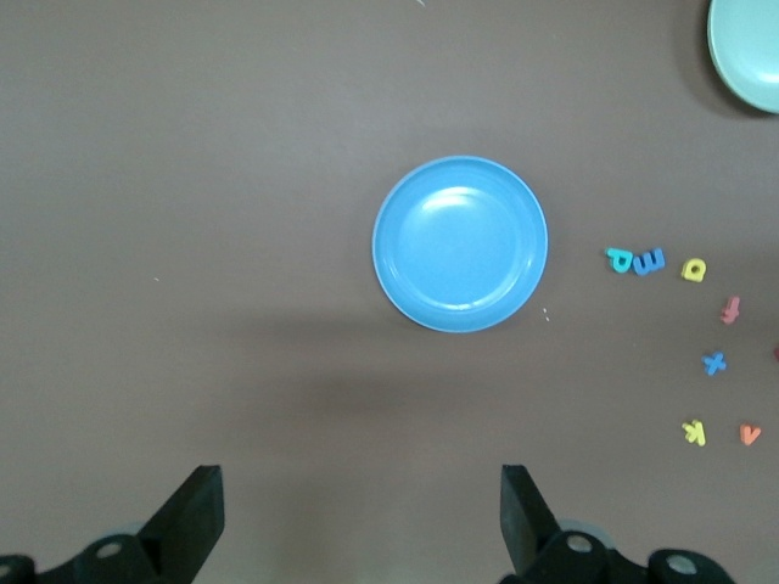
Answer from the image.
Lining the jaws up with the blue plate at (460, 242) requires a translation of 8.7 centimeters to the right and 9.2 centimeters up.
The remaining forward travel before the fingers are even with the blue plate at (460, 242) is 39.0 centimeters.
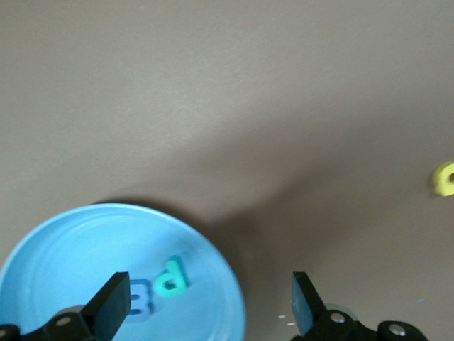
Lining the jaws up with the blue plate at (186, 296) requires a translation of 2.6 centimeters to the left and 4.8 centimeters down.
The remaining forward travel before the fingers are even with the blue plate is 6.5 centimeters.
